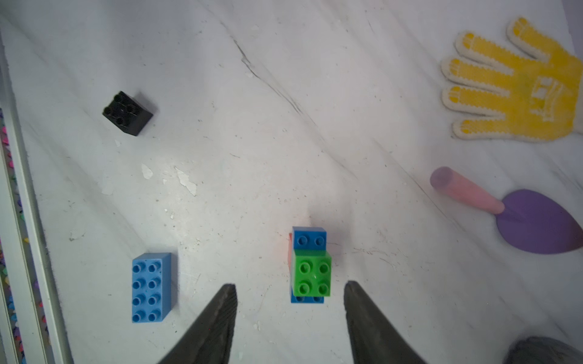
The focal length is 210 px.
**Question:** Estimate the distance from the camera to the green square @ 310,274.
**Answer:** About 17cm.

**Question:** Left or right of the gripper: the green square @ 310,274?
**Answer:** Right, that's it.

